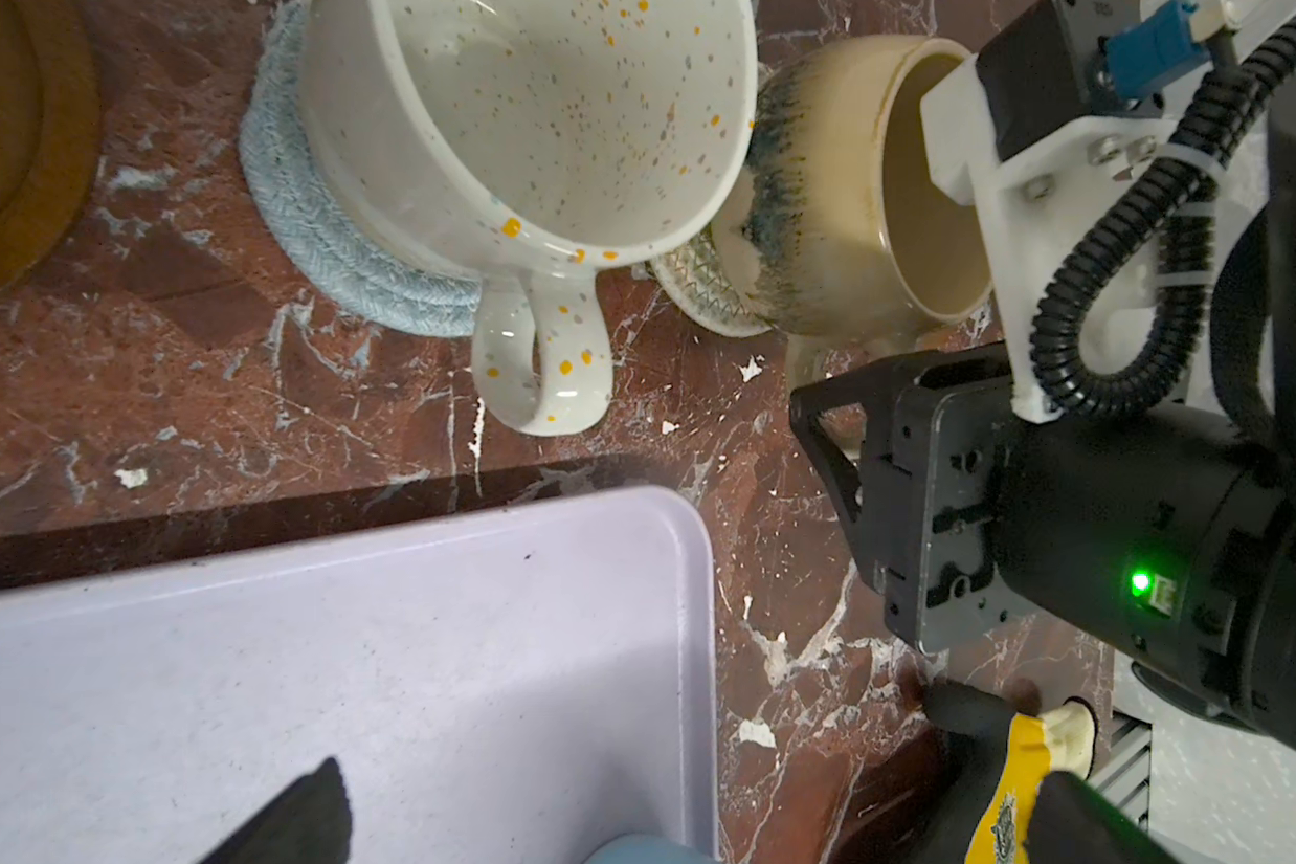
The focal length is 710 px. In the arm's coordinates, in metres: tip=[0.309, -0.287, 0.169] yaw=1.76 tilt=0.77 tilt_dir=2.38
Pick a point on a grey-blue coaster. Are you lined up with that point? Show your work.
Grey-blue coaster: pixel (414, 301)
Where the gripper would land if it went straight down: (360, 569)
Error right in the image ≈ 0.017 m
Error up in the image ≈ 0.076 m
Image right, in the arm's axes = (cos(yaw), sin(yaw)) = (cos(1.76), sin(1.76)) = (-0.188, 0.982)
Image up, in the arm's axes = (-sin(yaw), cos(yaw)) = (-0.982, -0.188)
Move = error right · image right + error up · image up = 0.017 · (-0.188, 0.982) + 0.076 · (-0.982, -0.188) = (-0.078, 0.002) m
New position = tip + move = (0.309, -0.287) + (-0.078, 0.002) = (0.231, -0.285) m
Distance to move = √((-0.078)² + 0.002²) = 0.078 m
Lined up (within 0.02 m)? 0.078 ≥ 0.02, so no
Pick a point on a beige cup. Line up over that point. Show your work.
Beige cup: pixel (847, 244)
Where the gripper would land if it went straight down: (360, 569)
Error right in the image ≈ 0.117 m
Error up in the image ≈ 0.092 m
Image right, in the arm's axes = (cos(yaw), sin(yaw)) = (cos(1.76), sin(1.76)) = (-0.188, 0.982)
Image up, in the arm's axes = (-sin(yaw), cos(yaw)) = (-0.982, -0.188)
Move = error right · image right + error up · image up = 0.117 · (-0.188, 0.982) + 0.092 · (-0.982, -0.188) = (-0.112, 0.098) m
New position = tip + move = (0.309, -0.287) + (-0.112, 0.098) = (0.197, -0.189) m
Distance to move = √((-0.112)² + 0.098²) = 0.149 m
Already lined up (within 0.02 m)? 0.149 ≥ 0.02, so no
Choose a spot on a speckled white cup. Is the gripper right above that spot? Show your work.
Speckled white cup: pixel (526, 69)
Where the gripper would land if it went straight down: (360, 569)
Error right in the image ≈ 0.048 m
Error up in the image ≈ 0.146 m
Image right, in the arm's axes = (cos(yaw), sin(yaw)) = (cos(1.76), sin(1.76)) = (-0.188, 0.982)
Image up, in the arm's axes = (-sin(yaw), cos(yaw)) = (-0.982, -0.188)
Move = error right · image right + error up · image up = 0.048 · (-0.188, 0.982) + 0.146 · (-0.982, -0.188) = (-0.152, 0.020) m
New position = tip + move = (0.309, -0.287) + (-0.152, 0.020) = (0.157, -0.267) m
Distance to move = √((-0.152)² + 0.020²) = 0.153 m
Lined up (within 0.02 m)? 0.153 ≥ 0.02, so no
